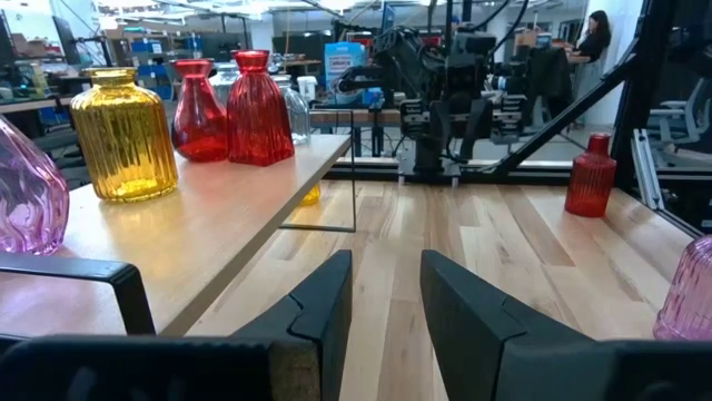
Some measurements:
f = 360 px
| sideways offset of the yellow vase seen at (117, 110) from fingertips | Left 178 mm. |
| approach-axis distance from the fingertips to the yellow vase seen at (117, 110) | 158 mm. |
| gripper tip distance to the ribbed pink vase seen at (33, 185) | 201 mm. |
| the red vase seen at (260, 146) sideways correction | Left 109 mm. |
